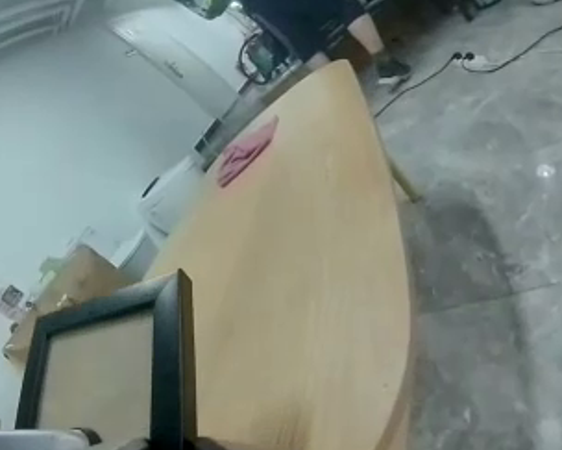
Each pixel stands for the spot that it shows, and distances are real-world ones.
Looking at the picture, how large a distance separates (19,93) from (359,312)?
291.7cm

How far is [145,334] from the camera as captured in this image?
0.114 meters

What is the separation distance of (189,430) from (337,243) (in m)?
0.168

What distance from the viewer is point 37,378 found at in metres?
0.097

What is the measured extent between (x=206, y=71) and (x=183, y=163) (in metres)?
3.011

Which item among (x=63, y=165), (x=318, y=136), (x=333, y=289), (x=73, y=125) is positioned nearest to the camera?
(x=333, y=289)

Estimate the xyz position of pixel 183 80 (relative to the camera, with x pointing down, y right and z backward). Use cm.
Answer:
(-201.0, -114.9, -366.0)

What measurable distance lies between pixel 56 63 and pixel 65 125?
89.4 centimetres

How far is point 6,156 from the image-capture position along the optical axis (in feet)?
4.654

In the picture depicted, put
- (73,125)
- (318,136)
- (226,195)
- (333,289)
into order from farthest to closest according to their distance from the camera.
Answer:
(73,125) > (226,195) > (318,136) > (333,289)

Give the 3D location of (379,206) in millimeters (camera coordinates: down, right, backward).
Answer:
(-15, 72, -222)

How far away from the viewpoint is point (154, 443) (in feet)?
0.251

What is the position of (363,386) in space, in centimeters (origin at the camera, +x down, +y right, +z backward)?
(7.2, 4.4, -12.5)

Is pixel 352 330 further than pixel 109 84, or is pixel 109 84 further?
pixel 109 84

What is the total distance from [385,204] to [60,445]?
0.243 metres

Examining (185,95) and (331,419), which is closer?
(331,419)

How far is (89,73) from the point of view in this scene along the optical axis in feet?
7.980

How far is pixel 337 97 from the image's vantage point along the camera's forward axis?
483 mm

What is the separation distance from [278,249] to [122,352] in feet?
0.595

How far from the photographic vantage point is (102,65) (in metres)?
2.628

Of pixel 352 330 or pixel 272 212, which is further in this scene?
pixel 272 212

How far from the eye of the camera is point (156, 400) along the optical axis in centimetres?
8.7

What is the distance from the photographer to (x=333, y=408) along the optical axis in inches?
4.85
